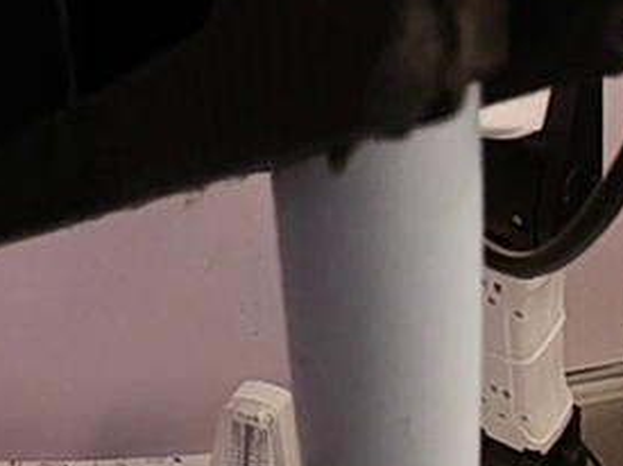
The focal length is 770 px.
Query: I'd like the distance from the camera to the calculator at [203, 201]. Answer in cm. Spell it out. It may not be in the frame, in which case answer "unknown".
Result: unknown
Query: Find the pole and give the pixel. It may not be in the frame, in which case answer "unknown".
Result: [383, 367]
